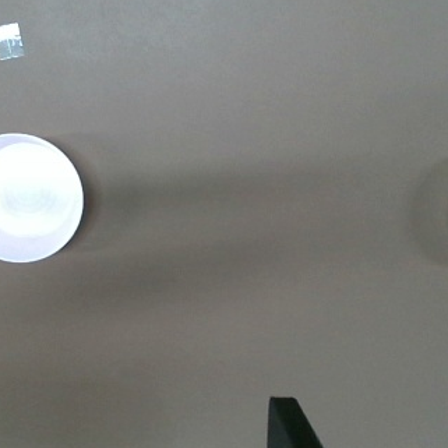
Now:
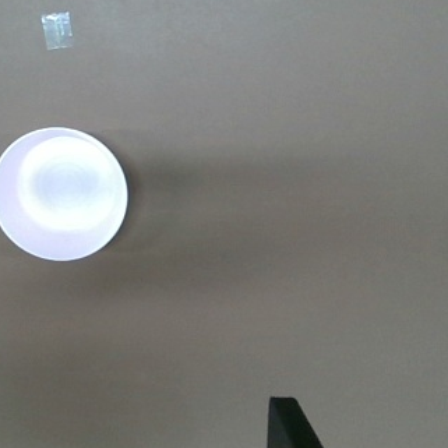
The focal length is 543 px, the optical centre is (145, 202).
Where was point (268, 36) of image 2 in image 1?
[210, 35]
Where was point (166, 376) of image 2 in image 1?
[137, 371]
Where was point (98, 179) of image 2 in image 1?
[56, 182]
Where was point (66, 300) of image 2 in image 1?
[34, 302]
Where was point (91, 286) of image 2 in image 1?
[57, 287]
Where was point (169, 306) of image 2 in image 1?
[135, 302]
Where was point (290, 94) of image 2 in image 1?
[236, 89]
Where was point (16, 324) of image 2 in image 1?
out of view
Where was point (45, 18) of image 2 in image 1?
out of view
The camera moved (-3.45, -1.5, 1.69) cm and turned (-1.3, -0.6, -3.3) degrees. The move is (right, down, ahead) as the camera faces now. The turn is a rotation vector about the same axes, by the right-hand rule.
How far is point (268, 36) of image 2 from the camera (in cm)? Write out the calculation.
In image 1: (210, 35)
Lens distortion: small
With the camera's turn undone = (210, 35) rotated by (1.3, 0.6, 3.3) degrees = (226, 25)
Disparity in x = 226 - 268 = -42 px
Pixels from centre = 226 - 145 = 81 px
Depth = (focal length × move right - pixels from centre × move ahead) / disparity = (543 × (-3.45) - 81 × 1.69) / (-42) = (-1873.35 - 136.89) / (-42) = -2010.24 / (-42) = 47.9 cm
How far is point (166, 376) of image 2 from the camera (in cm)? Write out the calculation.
In image 1: (137, 371)
Lens distortion: small
With the camera's turn undone = (137, 371) rotated by (1.3, 0.6, 3.3) degrees = (133, 357)
Disparity in x = 133 - 166 = -33 px
Pixels from centre = 133 - 145 = -12 px
Depth = (focal length × move right - pixels from centre × move ahead) / disparity = (543 × (-3.45) - (-12) × 1.69) / (-33) = (-1873.35 - (-20.28)) / (-33) = -1853.07 / (-33) = 56.2 cm
